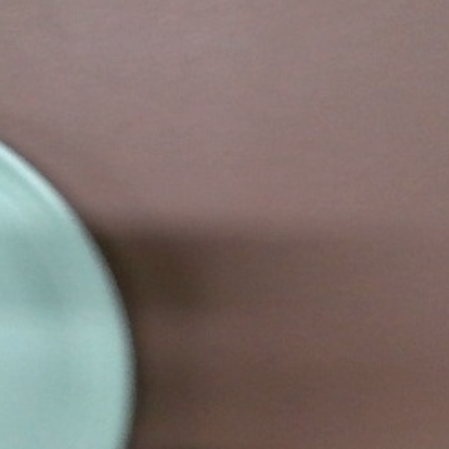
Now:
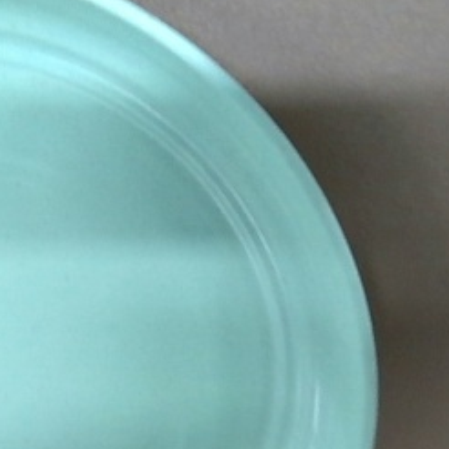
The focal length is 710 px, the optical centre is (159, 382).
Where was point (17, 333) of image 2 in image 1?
out of view
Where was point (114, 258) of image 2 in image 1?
out of view
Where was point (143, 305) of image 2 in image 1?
out of view
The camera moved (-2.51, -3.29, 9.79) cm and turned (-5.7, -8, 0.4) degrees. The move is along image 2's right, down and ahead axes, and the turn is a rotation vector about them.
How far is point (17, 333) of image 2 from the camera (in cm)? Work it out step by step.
In image 1: out of view, so can't triangulate
Estimated depth ≈ 18.2 cm
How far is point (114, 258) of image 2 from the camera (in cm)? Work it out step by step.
In image 1: out of view, so can't triangulate
Estimated depth ≈ 17.0 cm
